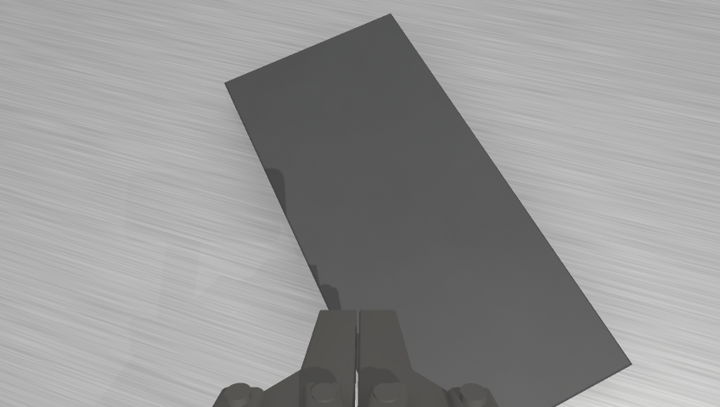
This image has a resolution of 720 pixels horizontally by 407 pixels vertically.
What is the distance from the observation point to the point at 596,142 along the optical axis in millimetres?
269

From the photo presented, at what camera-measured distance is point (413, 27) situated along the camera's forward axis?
1.012ft

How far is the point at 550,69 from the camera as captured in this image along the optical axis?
29.0 centimetres

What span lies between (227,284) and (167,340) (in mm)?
36

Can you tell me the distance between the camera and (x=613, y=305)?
0.770 ft

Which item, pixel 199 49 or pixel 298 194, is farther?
pixel 199 49

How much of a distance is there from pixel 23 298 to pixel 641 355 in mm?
286

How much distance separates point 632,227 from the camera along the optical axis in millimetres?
249

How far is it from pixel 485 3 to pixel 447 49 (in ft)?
0.136

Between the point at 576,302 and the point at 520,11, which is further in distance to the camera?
the point at 520,11

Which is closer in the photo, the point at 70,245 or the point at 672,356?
the point at 672,356

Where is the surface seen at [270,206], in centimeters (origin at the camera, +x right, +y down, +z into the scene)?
(-4.5, 0.2, 26.6)

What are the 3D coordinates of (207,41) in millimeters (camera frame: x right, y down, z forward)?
(-91, -97, 314)

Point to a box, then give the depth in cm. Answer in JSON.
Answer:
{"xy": [419, 220], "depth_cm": 23.2}

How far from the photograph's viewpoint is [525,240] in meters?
0.225

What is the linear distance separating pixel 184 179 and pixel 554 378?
0.200 meters

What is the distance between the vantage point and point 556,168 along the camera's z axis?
265 millimetres

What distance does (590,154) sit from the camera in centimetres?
26.7
